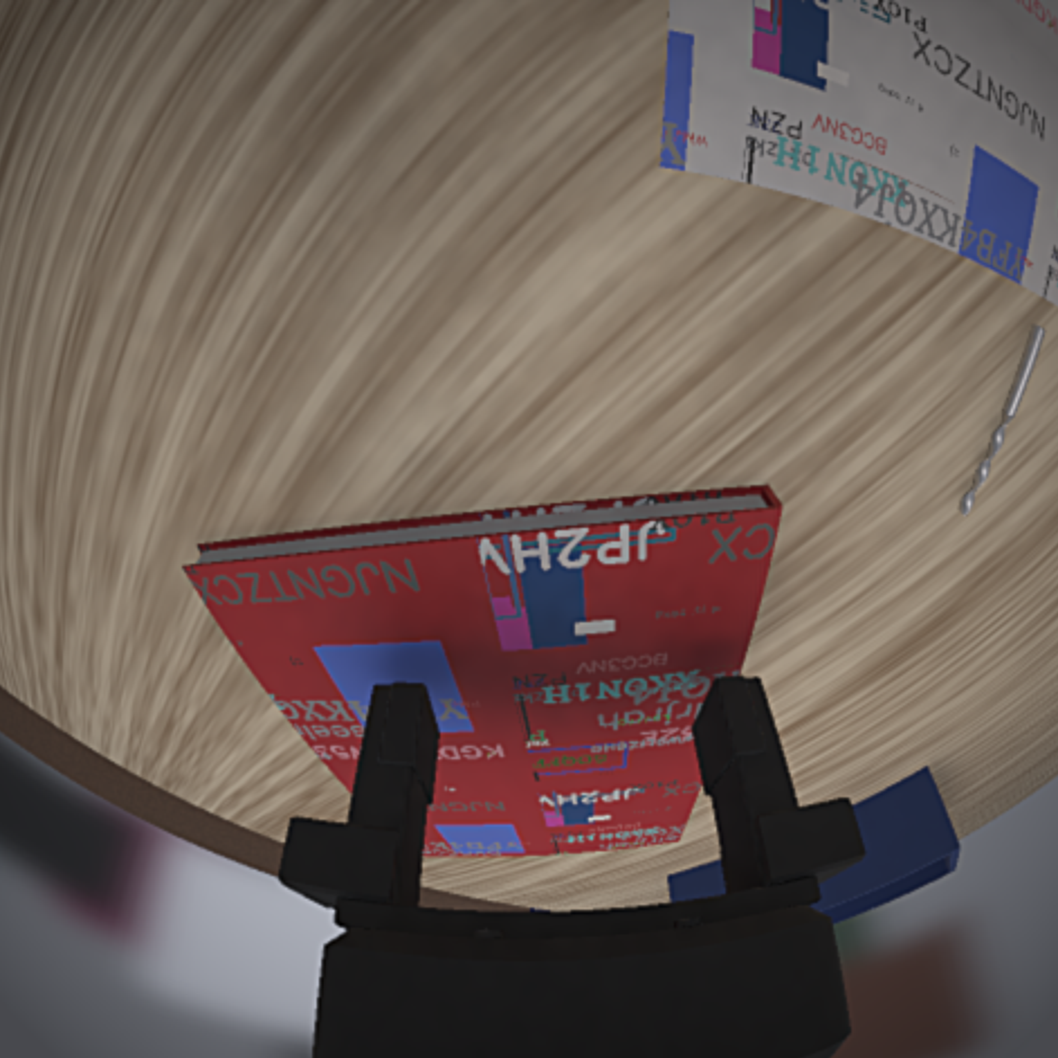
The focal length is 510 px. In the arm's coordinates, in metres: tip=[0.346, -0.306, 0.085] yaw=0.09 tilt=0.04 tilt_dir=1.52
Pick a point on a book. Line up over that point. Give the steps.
Book: at (513, 652)
Going straight down, the gripper lands at: (567, 668)
Offset right in the image ≈ -0.014 m
Offset up in the image ≈ 0.007 m
Image right, in the arm's axes = (cos(yaw), sin(yaw)) = (cos(0.09), sin(0.09)) = (0.996, 0.090)
Image up, in the arm's axes = (-sin(yaw), cos(yaw)) = (-0.090, 0.996)
Move = offset right * image right + offset up * image up = -0.014 * (0.996, 0.090) + 0.007 * (-0.090, 0.996) = (-0.015, 0.006) m
New position = tip + move = (0.346, -0.306) + (-0.015, 0.006) = (0.331, -0.300) m
Length of the move = sqrt((-0.015)^2 + 0.006^2) = 0.016 m
Lined up already (within 0.02 m)? 0.016 < 0.02, so yes
